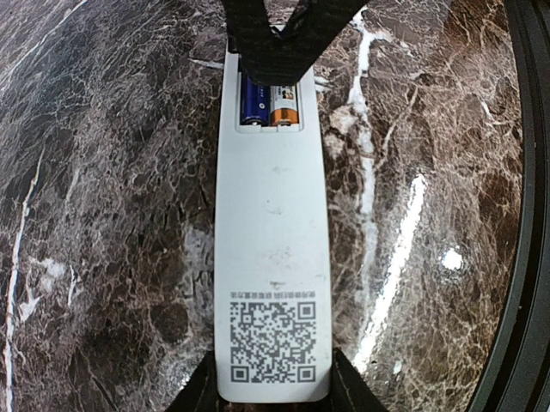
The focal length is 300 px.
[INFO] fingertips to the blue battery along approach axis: 4.8 centimetres
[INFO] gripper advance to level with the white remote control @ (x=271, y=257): 1.0 centimetres
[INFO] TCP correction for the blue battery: left: 0.8 centimetres and up: 8.2 centimetres
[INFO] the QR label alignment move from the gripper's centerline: left: 0.1 centimetres and up: 2.0 centimetres
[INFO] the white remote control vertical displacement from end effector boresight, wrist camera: up: 3.8 centimetres
